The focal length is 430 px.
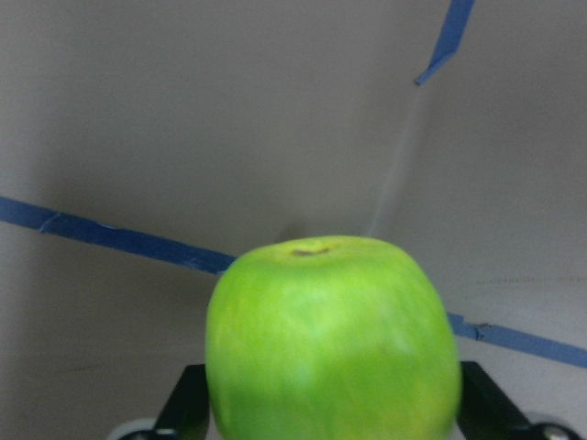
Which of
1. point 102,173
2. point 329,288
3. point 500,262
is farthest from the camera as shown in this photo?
point 500,262

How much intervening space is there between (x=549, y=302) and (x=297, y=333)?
0.145 m

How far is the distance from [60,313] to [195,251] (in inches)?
2.55

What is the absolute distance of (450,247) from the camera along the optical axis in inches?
7.83

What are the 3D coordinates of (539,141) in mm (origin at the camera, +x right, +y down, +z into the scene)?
(112, -37, 195)

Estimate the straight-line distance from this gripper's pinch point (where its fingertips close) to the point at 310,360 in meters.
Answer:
0.033

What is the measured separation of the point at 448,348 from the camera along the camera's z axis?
150mm

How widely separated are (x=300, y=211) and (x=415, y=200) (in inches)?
2.07

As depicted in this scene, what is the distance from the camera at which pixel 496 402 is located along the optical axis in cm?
11.7

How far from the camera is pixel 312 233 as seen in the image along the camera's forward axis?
191 millimetres

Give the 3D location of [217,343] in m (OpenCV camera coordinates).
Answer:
(-0.027, 0.042, 0.146)

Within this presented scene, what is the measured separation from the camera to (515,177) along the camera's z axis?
197 millimetres

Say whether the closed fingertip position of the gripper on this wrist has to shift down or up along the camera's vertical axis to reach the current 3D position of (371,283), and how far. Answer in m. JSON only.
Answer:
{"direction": "up", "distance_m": 0.036}

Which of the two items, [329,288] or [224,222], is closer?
[329,288]

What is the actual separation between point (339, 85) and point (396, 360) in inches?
4.45

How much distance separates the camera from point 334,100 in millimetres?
182

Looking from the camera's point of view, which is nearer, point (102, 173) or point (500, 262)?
point (102, 173)

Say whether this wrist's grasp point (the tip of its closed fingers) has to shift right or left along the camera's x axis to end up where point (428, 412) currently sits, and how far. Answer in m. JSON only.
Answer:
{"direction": "right", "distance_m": 0.029}

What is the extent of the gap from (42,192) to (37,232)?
1.7cm

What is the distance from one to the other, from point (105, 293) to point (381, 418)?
0.126 meters

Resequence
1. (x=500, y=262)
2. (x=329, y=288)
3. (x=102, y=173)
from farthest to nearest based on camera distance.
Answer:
(x=500, y=262) → (x=102, y=173) → (x=329, y=288)

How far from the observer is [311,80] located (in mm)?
180

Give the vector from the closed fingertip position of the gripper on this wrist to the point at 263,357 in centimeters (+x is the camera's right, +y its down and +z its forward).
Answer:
(-2.3, -1.5, -2.5)

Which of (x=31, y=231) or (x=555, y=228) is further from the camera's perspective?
(x=555, y=228)

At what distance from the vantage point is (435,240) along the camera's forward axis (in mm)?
198

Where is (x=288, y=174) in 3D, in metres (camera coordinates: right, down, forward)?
(-0.003, -0.021, 0.185)

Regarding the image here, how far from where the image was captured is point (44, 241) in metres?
0.179
